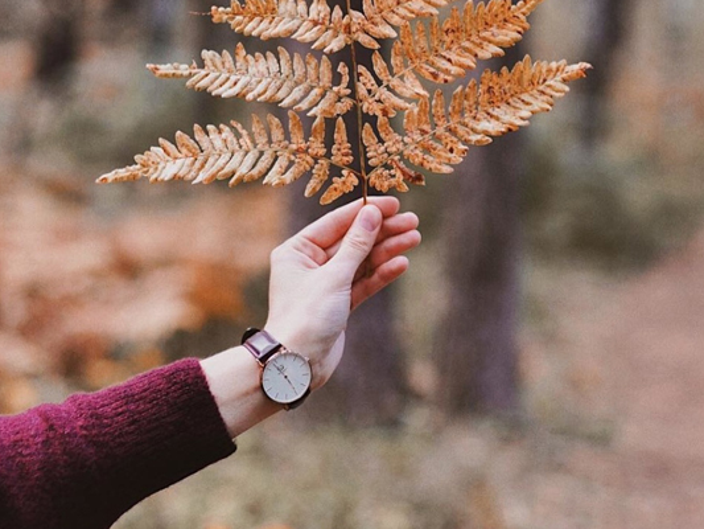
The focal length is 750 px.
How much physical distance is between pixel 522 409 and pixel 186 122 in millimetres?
7045

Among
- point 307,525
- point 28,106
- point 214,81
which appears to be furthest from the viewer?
point 28,106

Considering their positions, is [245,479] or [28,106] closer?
[245,479]

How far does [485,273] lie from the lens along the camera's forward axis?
619 centimetres

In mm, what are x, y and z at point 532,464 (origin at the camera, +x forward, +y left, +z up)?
(5400, -1315, -1454)

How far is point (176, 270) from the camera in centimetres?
660

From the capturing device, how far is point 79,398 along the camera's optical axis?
1649mm

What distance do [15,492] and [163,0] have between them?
1362cm

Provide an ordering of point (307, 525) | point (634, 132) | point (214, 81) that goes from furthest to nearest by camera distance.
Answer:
point (634, 132) > point (307, 525) > point (214, 81)

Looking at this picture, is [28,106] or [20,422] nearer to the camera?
[20,422]

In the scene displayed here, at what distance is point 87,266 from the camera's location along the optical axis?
235 inches

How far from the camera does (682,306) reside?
10.7m

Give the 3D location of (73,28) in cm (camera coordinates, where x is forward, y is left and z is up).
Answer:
(1199, 443, 375)

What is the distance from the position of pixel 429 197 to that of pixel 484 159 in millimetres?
4541

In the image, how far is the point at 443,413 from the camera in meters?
5.89

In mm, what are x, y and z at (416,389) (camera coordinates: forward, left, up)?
(6028, -524, -1009)

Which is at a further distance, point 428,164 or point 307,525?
point 307,525

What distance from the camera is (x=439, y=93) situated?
153 cm

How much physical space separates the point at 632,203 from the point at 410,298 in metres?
5.46

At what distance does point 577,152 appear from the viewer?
40.3 feet

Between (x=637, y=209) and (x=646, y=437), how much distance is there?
6253mm

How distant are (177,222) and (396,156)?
22.1ft

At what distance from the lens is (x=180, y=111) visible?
11142mm
